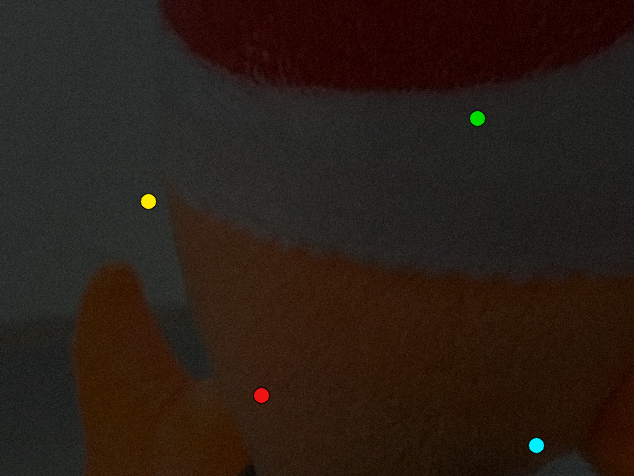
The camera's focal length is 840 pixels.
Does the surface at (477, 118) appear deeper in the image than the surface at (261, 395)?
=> No
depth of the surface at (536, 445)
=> Approximately 90 millimetres
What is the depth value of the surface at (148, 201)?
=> Approximately 269 millimetres
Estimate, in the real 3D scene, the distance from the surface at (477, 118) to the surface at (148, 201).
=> Approximately 210 millimetres
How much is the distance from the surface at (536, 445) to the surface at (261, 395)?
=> Approximately 31 millimetres
